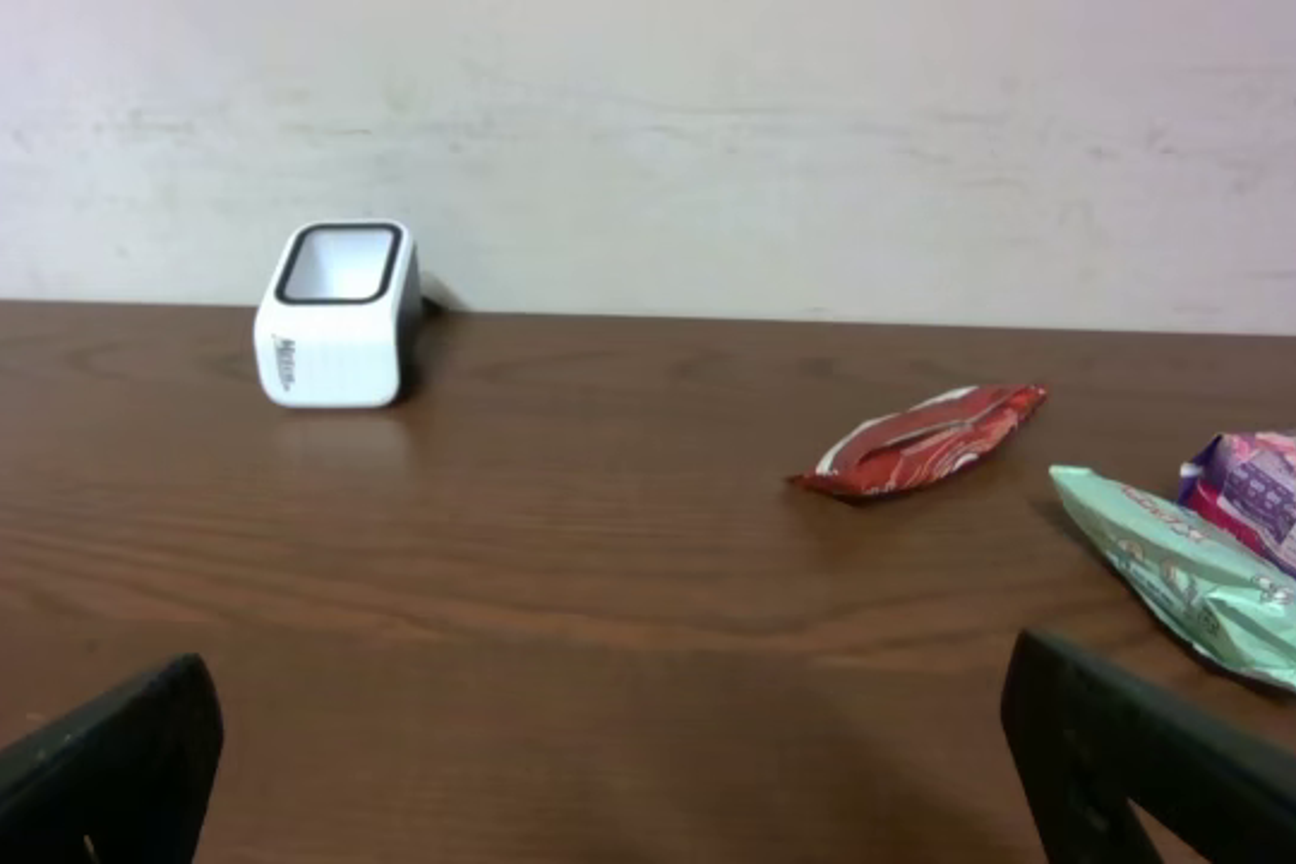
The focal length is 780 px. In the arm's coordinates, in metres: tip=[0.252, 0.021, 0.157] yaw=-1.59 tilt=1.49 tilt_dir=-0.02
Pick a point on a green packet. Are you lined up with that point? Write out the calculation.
Green packet: at (1198, 584)
Where the gripper would land if lowered vertically: below the image
Gap right in the image: about 0.225 m
Gap up in the image: about 0.160 m
Image right, in the arm's axes = (cos(yaw), sin(yaw)) = (cos(-1.59), sin(-1.59)) = (-0.019, -1.000)
Image up, in the arm's axes = (-sin(yaw), cos(yaw)) = (1.000, -0.019)
Move = gap right * image right + gap up * image up = 0.225 * (-0.019, -1.000) + 0.160 * (1.000, -0.019) = (0.156, -0.228) m
New position = tip + move = (0.252, 0.021) + (0.156, -0.228) = (0.408, -0.207) m
Distance to move = sqrt(0.156^2 + (-0.228)^2) = 0.276 m
Lined up (within 0.02 m)? 0.276 >= 0.02, so no
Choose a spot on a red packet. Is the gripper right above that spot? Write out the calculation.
Red packet: at (920, 442)
Where the gripper would land if lowered vertically: below the image
Gap right in the image: about 0.167 m
Gap up in the image: about 0.286 m
Image right, in the arm's axes = (cos(yaw), sin(yaw)) = (cos(-1.59), sin(-1.59)) = (-0.019, -1.000)
Image up, in the arm's axes = (-sin(yaw), cos(yaw)) = (1.000, -0.019)
Move = gap right * image right + gap up * image up = 0.167 * (-0.019, -1.000) + 0.286 * (1.000, -0.019) = (0.283, -0.172) m
New position = tip + move = (0.252, 0.021) + (0.283, -0.172) = (0.535, -0.151) m
Distance to move = sqrt(0.283^2 + (-0.172)^2) = 0.331 m
Lined up (within 0.02 m)? 0.331 >= 0.02, so no
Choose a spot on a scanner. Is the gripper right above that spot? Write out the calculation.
Scanner: at (337, 313)
Where the gripper would land if lowered vertically: below the image
Gap right in the image: about -0.157 m
Gap up in the image: about 0.376 m
Image right, in the arm's axes = (cos(yaw), sin(yaw)) = (cos(-1.59), sin(-1.59)) = (-0.019, -1.000)
Image up, in the arm's axes = (-sin(yaw), cos(yaw)) = (1.000, -0.019)
Move = gap right * image right + gap up * image up = -0.157 * (-0.019, -1.000) + 0.376 * (1.000, -0.019) = (0.379, 0.150) m
New position = tip + move = (0.252, 0.021) + (0.379, 0.150) = (0.631, 0.171) m
Distance to move = sqrt(0.379^2 + 0.150^2) = 0.408 m
Lined up (within 0.02 m)? 0.408 >= 0.02, so no
